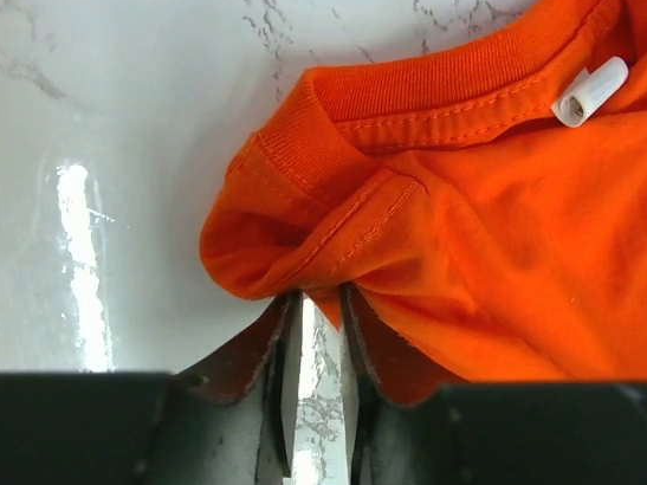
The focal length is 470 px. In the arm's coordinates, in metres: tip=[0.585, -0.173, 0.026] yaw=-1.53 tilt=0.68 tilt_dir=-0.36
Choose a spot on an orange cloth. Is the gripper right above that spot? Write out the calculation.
Orange cloth: at (523, 244)
Spot straight below the gripper: (318, 291)
Gap right in the picture ≈ 0.070 m
Gap up in the picture ≈ 0.012 m
Picture right, in the arm's axes = (cos(yaw), sin(yaw)) = (cos(-1.53), sin(-1.53)) = (0.041, -0.999)
Picture up, in the arm's axes = (-sin(yaw), cos(yaw)) = (0.999, 0.041)
Move = gap right × picture right + gap up × picture up = 0.070 × (0.041, -0.999) + 0.012 × (0.999, 0.041) = (0.015, -0.069) m
Goal = tip + move = (0.585, -0.173) + (0.015, -0.069) = (0.600, -0.242) m
Distance to move = √(0.015² + (-0.069)²) = 0.071 m
Lined up (within 0.02 m)? 0.071 ≥ 0.02, so no
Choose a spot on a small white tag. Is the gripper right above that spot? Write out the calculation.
Small white tag: at (589, 92)
Spot straight below the gripper: (318, 291)
Gap right in the picture ≈ 0.080 m
Gap up in the picture ≈ 0.061 m
Picture right, in the arm's axes = (cos(yaw), sin(yaw)) = (cos(-1.53), sin(-1.53)) = (0.041, -0.999)
Picture up, in the arm's axes = (-sin(yaw), cos(yaw)) = (0.999, 0.041)
Move = gap right × picture right + gap up × picture up = 0.080 × (0.041, -0.999) + 0.061 × (0.999, 0.041) = (0.064, -0.077) m
Goal = tip + move = (0.585, -0.173) + (0.064, -0.077) = (0.649, -0.250) m
Distance to move = √(0.064² + (-0.077)²) = 0.100 m
Lined up (within 0.02 m)? 0.100 ≥ 0.02, so no
